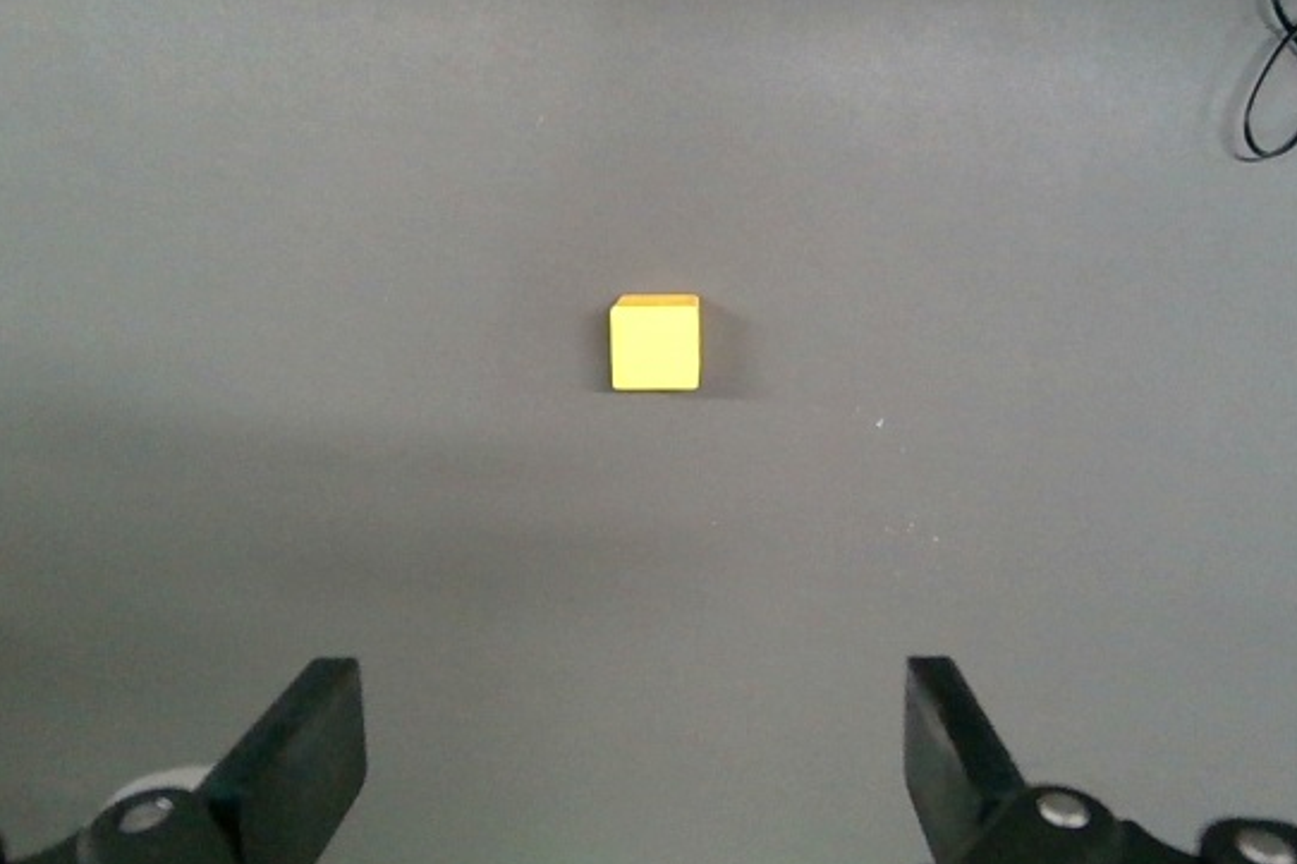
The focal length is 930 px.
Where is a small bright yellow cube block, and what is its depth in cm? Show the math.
Position in the image: (656, 329)
Opposite edges: (655, 295), (655, 388)
Size in the image = 388 - 295 = 93 px
Physical size ~ 5.5 cm
Depth = focal length * physical size / size in the image = 930 * 5.5 / 93 = 55.0 cm
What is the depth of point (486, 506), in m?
0.617
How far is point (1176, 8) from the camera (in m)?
0.539
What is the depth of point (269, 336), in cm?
60.3
